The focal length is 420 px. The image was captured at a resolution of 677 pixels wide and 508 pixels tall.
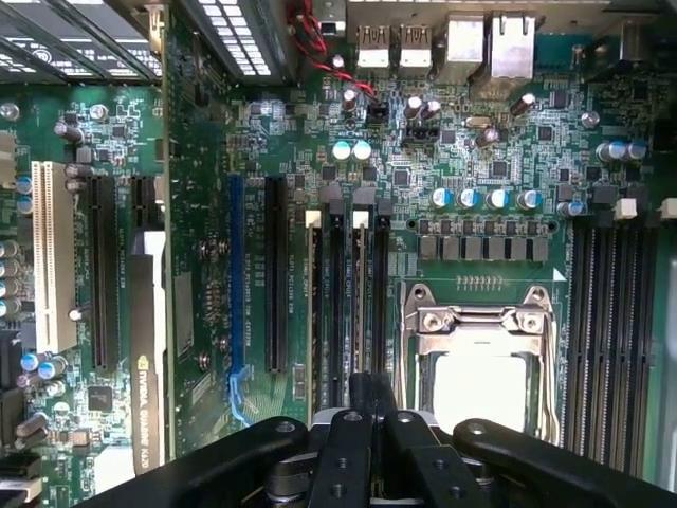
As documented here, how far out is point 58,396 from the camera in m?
0.202

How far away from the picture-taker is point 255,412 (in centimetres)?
20.2

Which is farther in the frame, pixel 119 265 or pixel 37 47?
pixel 119 265

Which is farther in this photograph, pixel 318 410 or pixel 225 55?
pixel 318 410

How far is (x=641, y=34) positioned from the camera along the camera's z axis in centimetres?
16.8

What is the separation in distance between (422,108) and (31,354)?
0.704 feet

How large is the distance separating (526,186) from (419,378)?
10.3 cm

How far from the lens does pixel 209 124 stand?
0.519 feet

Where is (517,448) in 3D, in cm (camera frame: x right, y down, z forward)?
(4.1, 4.4, 9.5)

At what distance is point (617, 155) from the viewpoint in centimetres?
18.6

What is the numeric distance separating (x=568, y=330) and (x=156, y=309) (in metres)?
0.182

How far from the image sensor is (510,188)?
0.194m

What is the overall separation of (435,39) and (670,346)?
7.11 inches

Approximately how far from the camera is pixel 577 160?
193mm

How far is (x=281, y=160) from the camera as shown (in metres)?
0.195

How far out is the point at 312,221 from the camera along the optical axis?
0.176m

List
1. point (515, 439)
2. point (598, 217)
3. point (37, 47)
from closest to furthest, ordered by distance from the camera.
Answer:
point (515, 439), point (37, 47), point (598, 217)

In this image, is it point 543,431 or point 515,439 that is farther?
point 543,431

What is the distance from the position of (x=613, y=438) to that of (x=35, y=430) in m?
0.279

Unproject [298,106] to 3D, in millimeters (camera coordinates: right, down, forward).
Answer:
(-18, -71, 193)

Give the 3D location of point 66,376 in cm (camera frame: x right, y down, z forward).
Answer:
(-13.3, 5.7, 20.1)

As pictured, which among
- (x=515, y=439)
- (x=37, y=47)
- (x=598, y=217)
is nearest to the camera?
(x=515, y=439)

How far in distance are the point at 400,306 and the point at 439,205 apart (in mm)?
50
